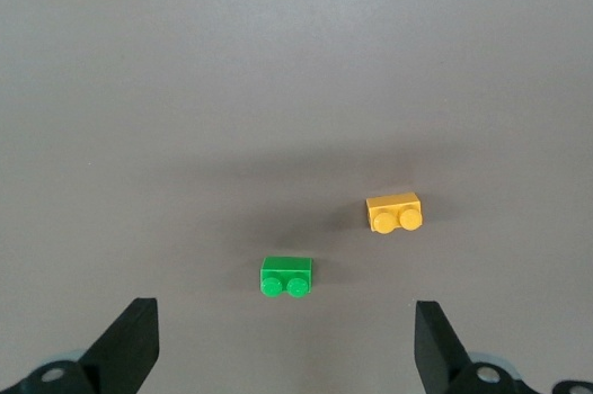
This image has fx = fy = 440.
Q: Let's figure out how wide the yellow block is.
A: 61 mm.
Q: gripper aperture needed for the green brick?
A: 42 mm.
Q: How long is the green brick in reality?
A: 63 mm.
Q: How far away from the viewer does the green brick sit?
A: 545 mm.
